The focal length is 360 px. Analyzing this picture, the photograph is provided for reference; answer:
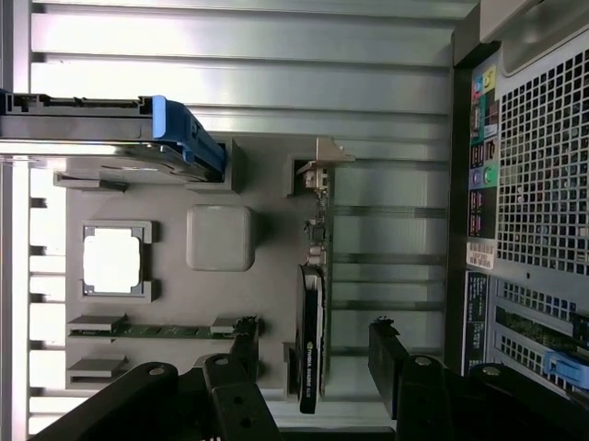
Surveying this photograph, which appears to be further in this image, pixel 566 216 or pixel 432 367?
pixel 566 216

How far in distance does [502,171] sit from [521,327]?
0.11 meters

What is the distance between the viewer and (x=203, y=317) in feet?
0.98

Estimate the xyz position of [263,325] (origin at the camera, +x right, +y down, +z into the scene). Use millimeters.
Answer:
(-25, 83, 300)

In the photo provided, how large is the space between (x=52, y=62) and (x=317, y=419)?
1.235 feet

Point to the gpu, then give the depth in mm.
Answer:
(311, 358), 225 mm

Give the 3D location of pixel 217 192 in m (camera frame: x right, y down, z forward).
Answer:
(-0.059, -0.025, 0.281)

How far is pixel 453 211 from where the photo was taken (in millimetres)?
287

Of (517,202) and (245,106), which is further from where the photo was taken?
(245,106)

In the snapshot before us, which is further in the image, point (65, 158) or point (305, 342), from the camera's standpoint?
point (305, 342)

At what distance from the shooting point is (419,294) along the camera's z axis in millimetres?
305

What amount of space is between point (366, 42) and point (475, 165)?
0.13 meters

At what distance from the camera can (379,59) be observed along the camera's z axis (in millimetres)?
299

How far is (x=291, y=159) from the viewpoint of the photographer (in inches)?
10.11

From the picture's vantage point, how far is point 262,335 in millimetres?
300

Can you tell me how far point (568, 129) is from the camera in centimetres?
18.7

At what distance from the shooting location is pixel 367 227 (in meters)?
0.30

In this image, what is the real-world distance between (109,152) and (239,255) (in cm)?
6.9
